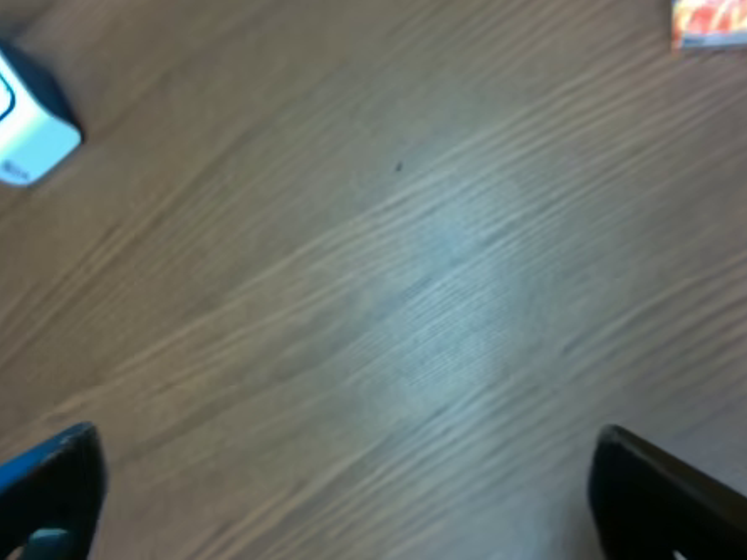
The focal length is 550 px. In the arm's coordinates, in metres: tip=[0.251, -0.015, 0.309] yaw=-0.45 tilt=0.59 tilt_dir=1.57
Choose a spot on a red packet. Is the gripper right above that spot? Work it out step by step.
Red packet: pixel (724, 9)
Where the gripper would land: (469, 344)
Gap right in the image ≈ 0.169 m
Gap up in the image ≈ 0.222 m
Image right, in the arm's axes = (cos(yaw), sin(yaw)) = (cos(-0.45), sin(-0.45)) = (0.900, -0.435)
Image up, in the arm's axes = (-sin(yaw), cos(yaw)) = (0.435, 0.900)
Move = gap right × image right + gap up × image up = 0.169 × (0.900, -0.435) + 0.222 × (0.435, 0.900) = (0.249, 0.126) m
Target = tip + move = (0.251, -0.015) + (0.249, 0.126) = (0.500, 0.111) m
Distance to move = √(0.249² + 0.126²) = 0.279 m
Lined up (within 0.02 m)? 0.279 ≥ 0.02, so no
